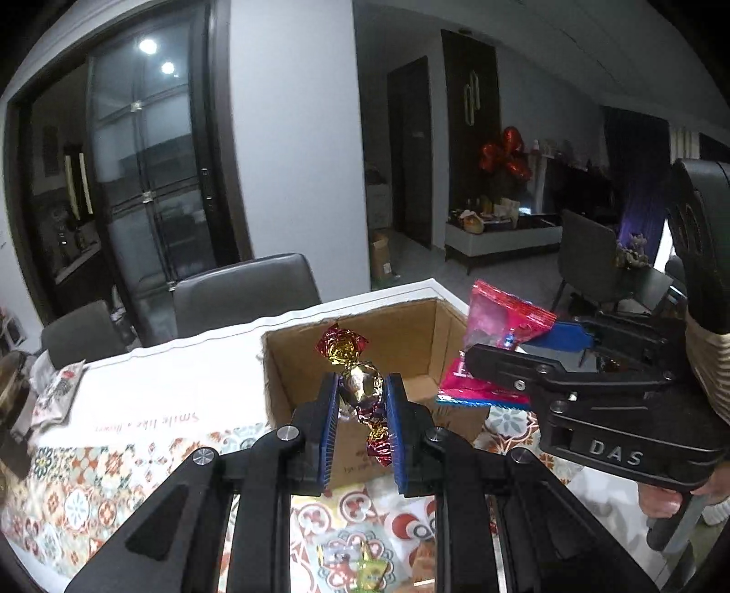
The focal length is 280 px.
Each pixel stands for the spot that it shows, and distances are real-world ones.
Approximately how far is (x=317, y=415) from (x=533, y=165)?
329.8 cm

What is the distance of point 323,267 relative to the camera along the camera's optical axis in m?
1.447

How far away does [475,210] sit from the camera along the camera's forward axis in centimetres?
234.1

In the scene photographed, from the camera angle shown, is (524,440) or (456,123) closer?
(524,440)

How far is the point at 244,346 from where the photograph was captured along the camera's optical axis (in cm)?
53.7

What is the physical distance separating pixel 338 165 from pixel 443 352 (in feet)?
3.728

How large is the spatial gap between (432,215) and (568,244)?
5.488ft

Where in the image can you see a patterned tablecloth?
(91,478)

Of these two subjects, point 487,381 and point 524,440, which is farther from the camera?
point 524,440

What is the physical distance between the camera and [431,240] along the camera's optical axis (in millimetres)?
2825

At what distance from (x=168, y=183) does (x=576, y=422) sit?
5.037 feet

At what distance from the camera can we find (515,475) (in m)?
0.057

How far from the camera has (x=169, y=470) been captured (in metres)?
0.291

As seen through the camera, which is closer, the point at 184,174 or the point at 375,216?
the point at 184,174

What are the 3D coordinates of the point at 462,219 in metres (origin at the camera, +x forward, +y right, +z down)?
(2.176, 0.848, -0.769)

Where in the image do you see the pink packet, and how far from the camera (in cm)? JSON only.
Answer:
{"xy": [497, 319], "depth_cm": 14.8}

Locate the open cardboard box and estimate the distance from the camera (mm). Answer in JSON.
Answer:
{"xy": [410, 337], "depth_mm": 383}

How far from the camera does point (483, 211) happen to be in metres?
2.352

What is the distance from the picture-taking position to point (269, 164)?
1.089 m

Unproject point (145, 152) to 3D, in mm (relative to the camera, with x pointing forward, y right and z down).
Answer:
(891, -1046, -764)
